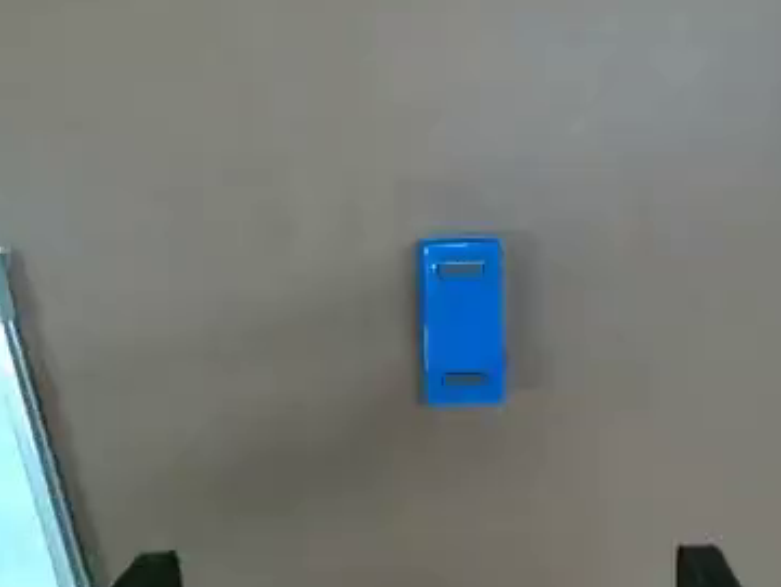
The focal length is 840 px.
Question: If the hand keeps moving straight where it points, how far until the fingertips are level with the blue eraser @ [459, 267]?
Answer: 385 mm

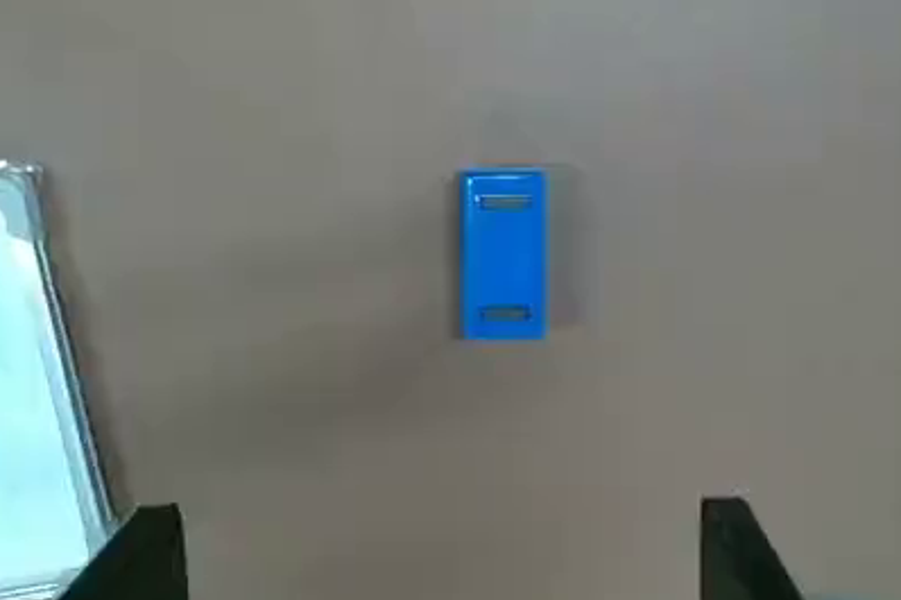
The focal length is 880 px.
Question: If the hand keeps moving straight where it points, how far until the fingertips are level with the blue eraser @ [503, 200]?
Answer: 400 mm

